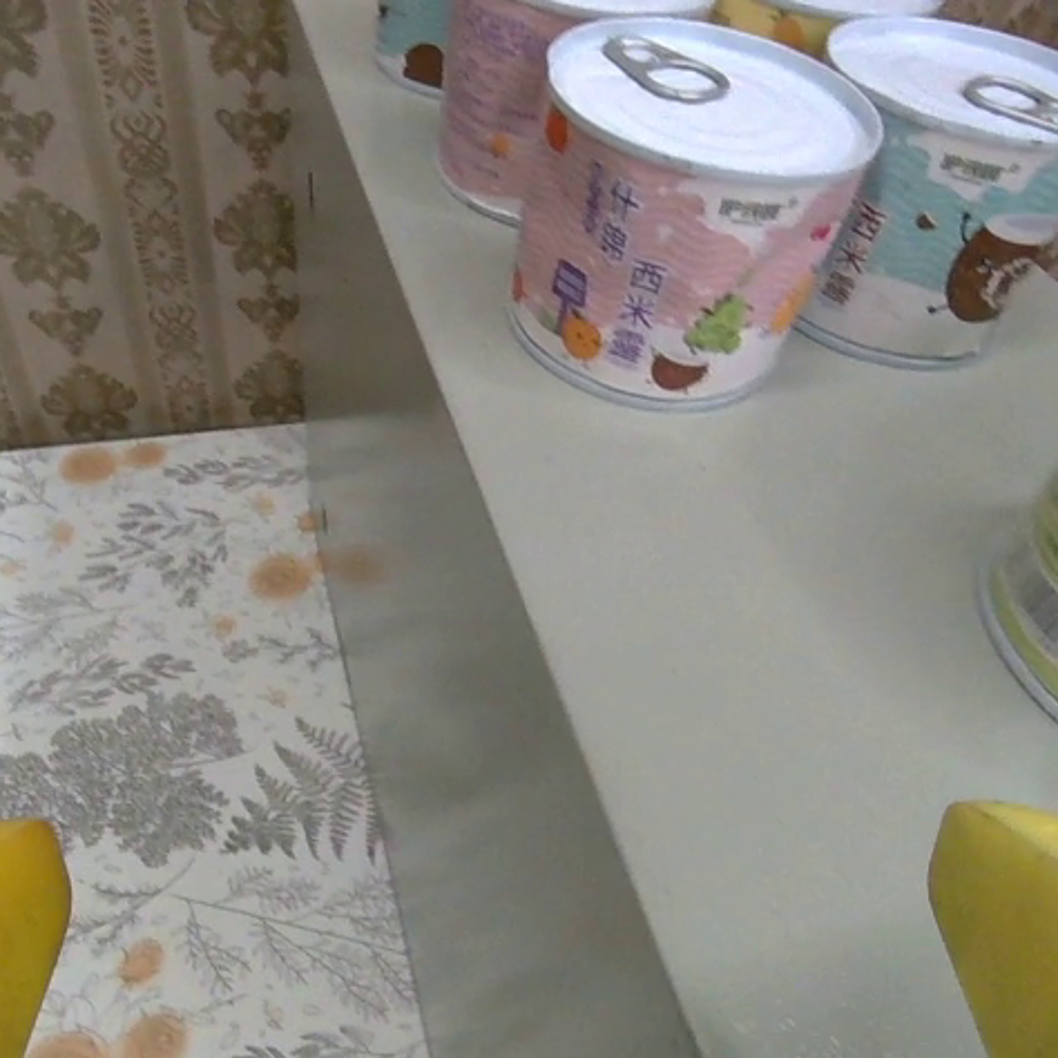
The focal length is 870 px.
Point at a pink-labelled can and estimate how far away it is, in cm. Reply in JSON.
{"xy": [686, 215], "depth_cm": 17.2}
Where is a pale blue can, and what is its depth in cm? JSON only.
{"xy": [954, 190], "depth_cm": 20.1}
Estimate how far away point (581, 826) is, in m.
0.155
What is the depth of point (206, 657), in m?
0.552
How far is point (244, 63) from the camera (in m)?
0.513
